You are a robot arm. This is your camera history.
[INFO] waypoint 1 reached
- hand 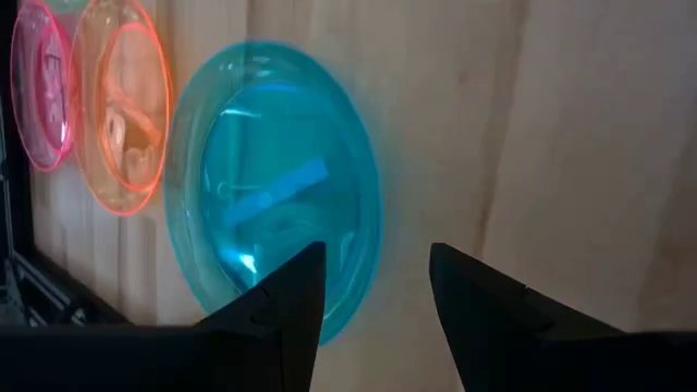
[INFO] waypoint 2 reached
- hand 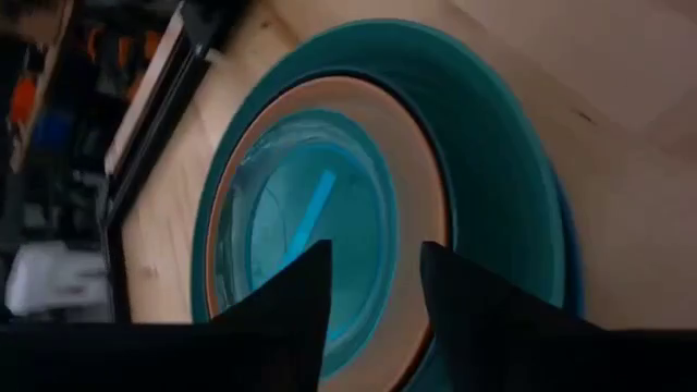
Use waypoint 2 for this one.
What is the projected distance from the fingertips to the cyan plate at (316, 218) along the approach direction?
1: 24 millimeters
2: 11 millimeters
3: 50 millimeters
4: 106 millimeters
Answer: 4: 106 millimeters
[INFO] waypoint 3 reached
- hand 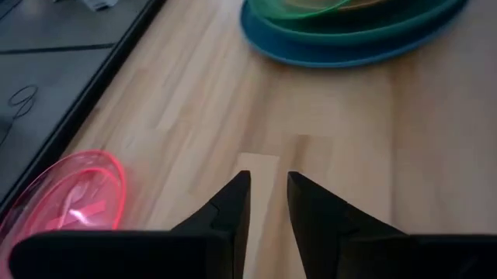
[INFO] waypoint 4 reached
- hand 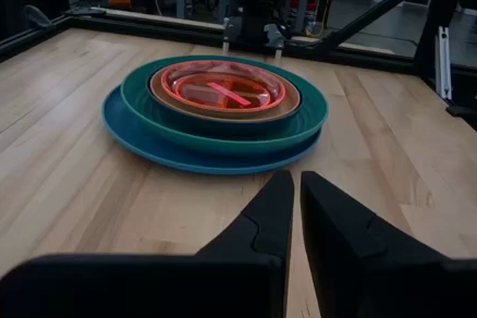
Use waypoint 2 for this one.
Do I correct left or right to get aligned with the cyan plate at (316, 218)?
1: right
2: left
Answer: 2: left
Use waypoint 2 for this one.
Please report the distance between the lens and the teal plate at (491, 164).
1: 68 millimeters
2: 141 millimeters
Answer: 2: 141 millimeters
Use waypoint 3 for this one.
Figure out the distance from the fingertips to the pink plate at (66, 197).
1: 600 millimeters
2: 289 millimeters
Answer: 2: 289 millimeters
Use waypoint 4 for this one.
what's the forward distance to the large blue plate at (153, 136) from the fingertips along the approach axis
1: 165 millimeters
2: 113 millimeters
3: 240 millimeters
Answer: 3: 240 millimeters
